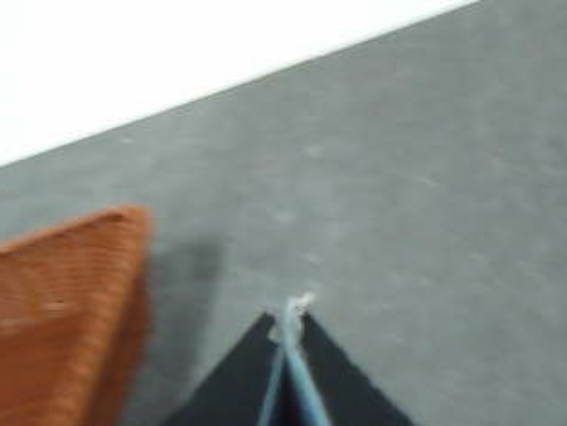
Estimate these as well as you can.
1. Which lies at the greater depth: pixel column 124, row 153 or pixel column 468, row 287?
pixel column 124, row 153
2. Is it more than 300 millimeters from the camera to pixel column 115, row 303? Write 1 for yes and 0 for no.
1
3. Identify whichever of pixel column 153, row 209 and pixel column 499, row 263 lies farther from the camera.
pixel column 153, row 209
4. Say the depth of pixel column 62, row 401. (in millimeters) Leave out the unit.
387
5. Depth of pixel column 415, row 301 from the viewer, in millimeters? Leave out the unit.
444
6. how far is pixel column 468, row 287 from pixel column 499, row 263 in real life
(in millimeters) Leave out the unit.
22
